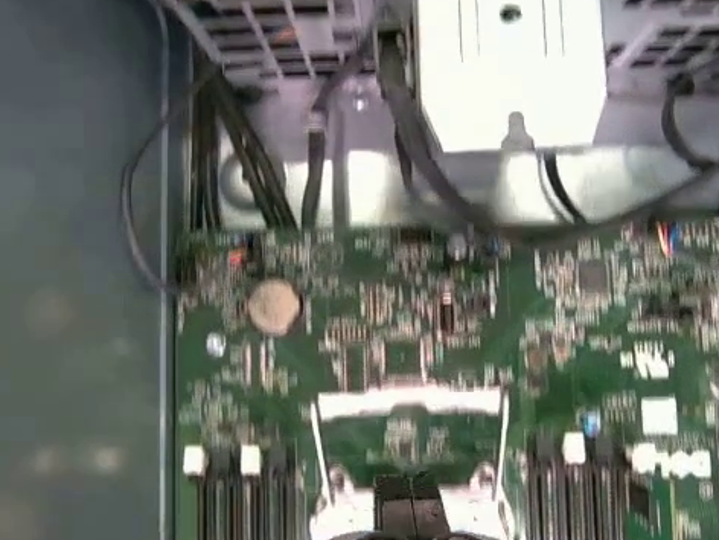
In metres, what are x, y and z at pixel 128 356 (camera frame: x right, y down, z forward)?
(-0.077, 0.029, 0.204)

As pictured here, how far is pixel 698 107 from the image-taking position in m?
0.25

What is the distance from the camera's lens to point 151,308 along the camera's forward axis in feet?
0.73

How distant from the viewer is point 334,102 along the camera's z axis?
0.26 metres

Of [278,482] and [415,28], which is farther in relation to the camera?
[278,482]

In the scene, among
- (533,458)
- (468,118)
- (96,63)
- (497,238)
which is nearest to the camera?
(468,118)

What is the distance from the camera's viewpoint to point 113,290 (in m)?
0.19

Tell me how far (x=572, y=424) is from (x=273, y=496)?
11.6 cm

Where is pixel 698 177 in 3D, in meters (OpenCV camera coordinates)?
(0.124, -0.034, 0.215)

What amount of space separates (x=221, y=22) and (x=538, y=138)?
0.363 feet

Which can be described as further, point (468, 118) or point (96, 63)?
point (96, 63)

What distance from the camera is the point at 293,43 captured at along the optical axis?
0.701 ft

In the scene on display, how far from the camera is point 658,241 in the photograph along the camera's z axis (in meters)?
0.23

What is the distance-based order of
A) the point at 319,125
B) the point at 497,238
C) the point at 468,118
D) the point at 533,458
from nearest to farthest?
1. the point at 468,118
2. the point at 497,238
3. the point at 533,458
4. the point at 319,125

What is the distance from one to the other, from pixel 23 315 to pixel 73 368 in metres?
0.03

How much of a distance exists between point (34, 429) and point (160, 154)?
4.56 inches

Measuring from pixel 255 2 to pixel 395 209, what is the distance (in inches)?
3.95

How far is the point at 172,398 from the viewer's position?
0.24 m

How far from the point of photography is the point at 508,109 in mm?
153

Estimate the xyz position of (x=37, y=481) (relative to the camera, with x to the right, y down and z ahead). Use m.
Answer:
(-0.079, 0.052, 0.151)

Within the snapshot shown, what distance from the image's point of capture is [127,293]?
20.4 centimetres

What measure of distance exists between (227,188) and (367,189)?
0.195ft
